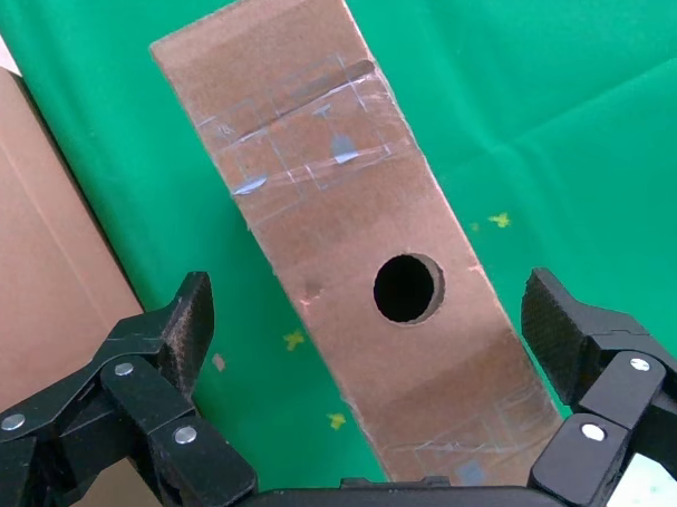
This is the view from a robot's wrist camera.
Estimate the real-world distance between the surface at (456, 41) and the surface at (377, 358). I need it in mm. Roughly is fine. 298 mm
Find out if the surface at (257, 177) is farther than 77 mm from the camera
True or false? True
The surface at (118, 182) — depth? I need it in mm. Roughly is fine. 347 mm
